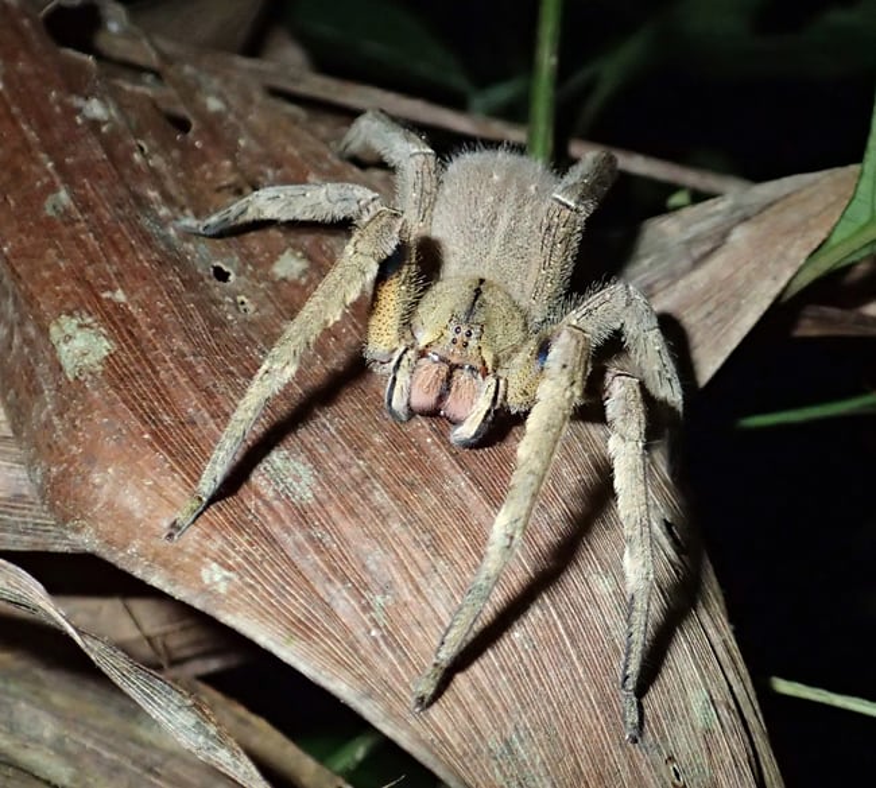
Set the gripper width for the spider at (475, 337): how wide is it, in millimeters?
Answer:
A grasp on the spider at (475, 337) requires a jaw opening of about 80 mm.
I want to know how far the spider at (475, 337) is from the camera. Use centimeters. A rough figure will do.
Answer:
In this image, the depth of the spider at (475, 337) is roughly 18 cm.
